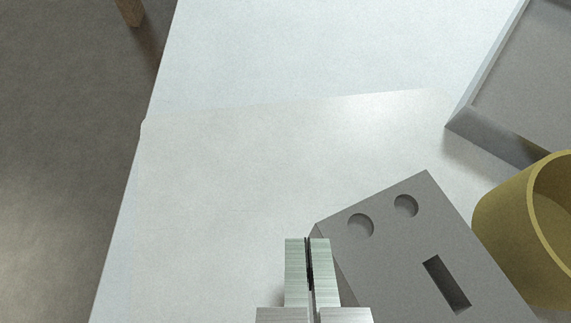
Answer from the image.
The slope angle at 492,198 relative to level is 87 degrees.
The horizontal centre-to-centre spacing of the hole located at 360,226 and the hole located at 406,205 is 4 cm.
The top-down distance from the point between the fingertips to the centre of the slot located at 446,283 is 11 cm.
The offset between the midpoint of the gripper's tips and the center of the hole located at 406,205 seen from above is 10 cm.
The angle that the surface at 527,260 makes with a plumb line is 2 degrees.
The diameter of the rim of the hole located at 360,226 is 2 cm.
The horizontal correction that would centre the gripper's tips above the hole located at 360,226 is 6 cm.
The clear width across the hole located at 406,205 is 2 cm.
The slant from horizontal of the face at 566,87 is 0 degrees.
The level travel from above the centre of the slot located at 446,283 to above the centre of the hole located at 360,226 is 7 cm.
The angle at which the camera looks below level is 64 degrees.
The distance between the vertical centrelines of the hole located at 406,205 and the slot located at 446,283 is 6 cm.
